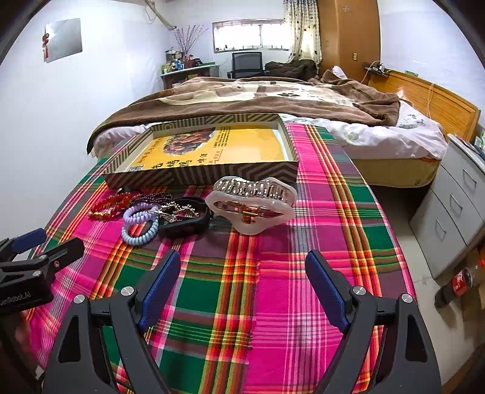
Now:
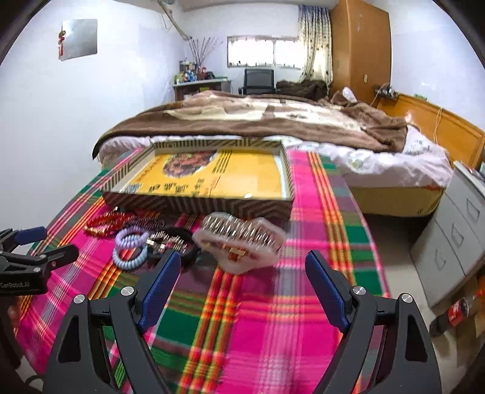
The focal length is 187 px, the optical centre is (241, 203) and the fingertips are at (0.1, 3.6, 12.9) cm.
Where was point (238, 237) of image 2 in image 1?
[252, 195]
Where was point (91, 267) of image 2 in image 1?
[99, 250]
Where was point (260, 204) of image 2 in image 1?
[267, 169]
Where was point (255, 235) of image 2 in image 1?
[269, 192]
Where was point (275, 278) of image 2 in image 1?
[290, 235]
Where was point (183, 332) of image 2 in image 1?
[205, 299]
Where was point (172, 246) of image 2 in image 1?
[183, 215]
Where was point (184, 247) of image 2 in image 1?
[196, 214]
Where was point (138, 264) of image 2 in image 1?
[149, 238]
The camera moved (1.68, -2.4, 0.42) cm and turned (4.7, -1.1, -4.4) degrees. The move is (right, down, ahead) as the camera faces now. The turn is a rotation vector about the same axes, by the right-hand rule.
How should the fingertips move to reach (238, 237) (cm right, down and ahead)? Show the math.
Same point in image 1: (252, 195)
Lens distortion: small
With the camera's turn undone = (252, 195) rotated by (-4.7, 1.1, 4.4) degrees = (256, 211)
Disparity in y = 211 - 237 = -26 px
Pixels from centre = 211 - 203 = 8 px
Depth = (focal length * move down - pixels from centre * move ahead) / disparity = (187 * (-2.4) - 8 * 0.42) / (-26) = (-448.8 - 3.36) / (-26) = -452.16 / (-26) = 17.4 cm
Right of the camera = (x - centre x) * depth / focal length = (238 - 241) * 17.4 / 187 = -0.3 cm
Down from the camera = (y - centre y) * depth / focal length = (237 - 203) * 17.4 / 187 = 3.2 cm
From the fingertips = (right, down, depth) - fingertips = (-0.3, 3.2, 17.4) - (0.1, 3.6, 12.9) = (-0.4, -0.4, 4.5) cm
Between the fingers? no
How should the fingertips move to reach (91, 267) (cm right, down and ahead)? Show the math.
Same point in image 1: (99, 250)
Lens distortion: too large to triangulate
Estimated depth ~ 17.7 cm
Right of the camera ~ -20.0 cm
Down from the camera ~ 8.5 cm
From the fingertips = (right, down, depth) - fingertips = (-20.0, 8.5, 17.7) - (0.1, 3.6, 12.9) = (-20.1, 4.9, 4.8) cm
Between the fingers? no
